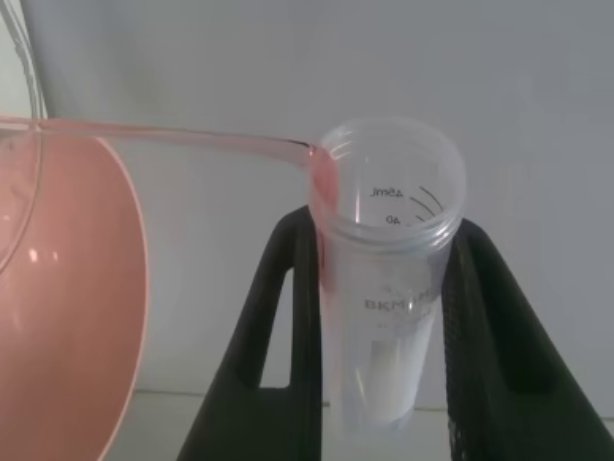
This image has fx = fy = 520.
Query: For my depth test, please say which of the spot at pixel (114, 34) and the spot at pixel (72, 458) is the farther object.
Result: the spot at pixel (114, 34)
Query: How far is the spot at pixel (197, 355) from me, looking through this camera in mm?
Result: 386 millimetres
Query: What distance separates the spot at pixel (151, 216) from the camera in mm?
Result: 334 millimetres
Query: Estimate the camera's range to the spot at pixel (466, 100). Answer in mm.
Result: 281 millimetres
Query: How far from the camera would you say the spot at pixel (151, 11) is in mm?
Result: 277 millimetres
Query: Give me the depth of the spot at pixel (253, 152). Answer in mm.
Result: 308 millimetres
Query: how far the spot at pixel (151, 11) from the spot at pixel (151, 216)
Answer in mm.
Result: 121 millimetres
